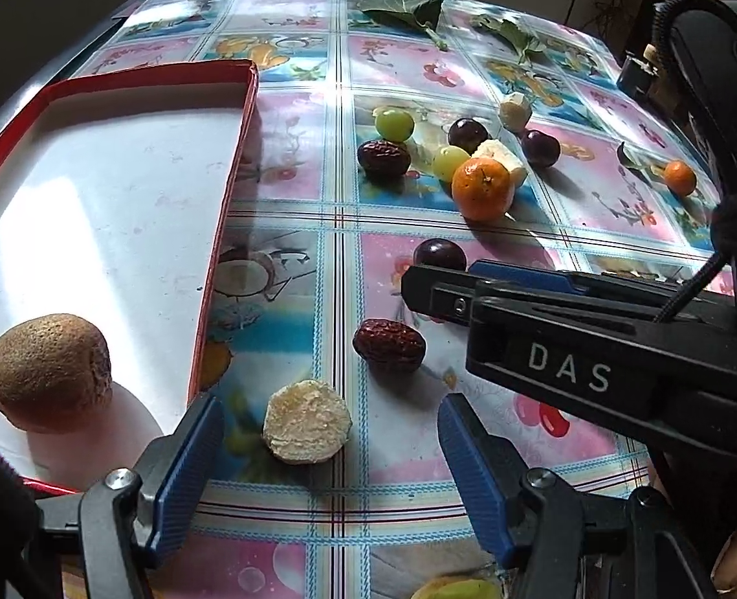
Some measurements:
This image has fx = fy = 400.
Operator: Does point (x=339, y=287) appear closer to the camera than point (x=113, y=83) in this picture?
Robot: Yes
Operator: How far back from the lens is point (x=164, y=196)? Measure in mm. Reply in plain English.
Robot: The z-distance from the camera to point (x=164, y=196) is 203 millimetres.
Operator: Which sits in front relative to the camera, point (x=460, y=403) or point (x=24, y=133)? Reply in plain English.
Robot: Between point (x=460, y=403) and point (x=24, y=133), the lens is nearest to point (x=460, y=403).
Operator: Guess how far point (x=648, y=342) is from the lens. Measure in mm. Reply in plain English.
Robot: The scene depth at point (x=648, y=342) is 63 millimetres.
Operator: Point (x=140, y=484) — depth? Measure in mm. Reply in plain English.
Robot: As far as I can tell, point (x=140, y=484) is 69 millimetres from the camera.
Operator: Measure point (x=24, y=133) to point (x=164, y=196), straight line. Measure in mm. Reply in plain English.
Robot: Measured point to point, point (x=24, y=133) and point (x=164, y=196) are 175 millimetres apart.
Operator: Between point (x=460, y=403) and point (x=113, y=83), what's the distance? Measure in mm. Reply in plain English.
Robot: The 3D distance between point (x=460, y=403) and point (x=113, y=83) comes to 336 millimetres.
